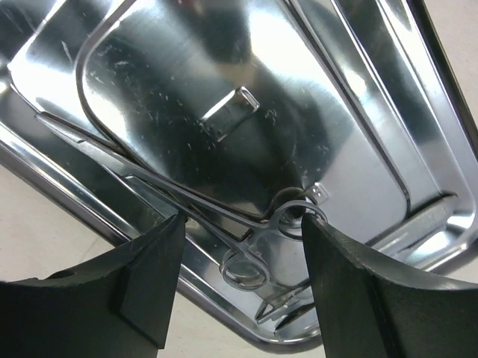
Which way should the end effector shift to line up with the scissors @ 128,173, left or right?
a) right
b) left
b)
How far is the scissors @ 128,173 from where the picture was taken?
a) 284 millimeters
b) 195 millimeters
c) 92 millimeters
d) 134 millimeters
d)
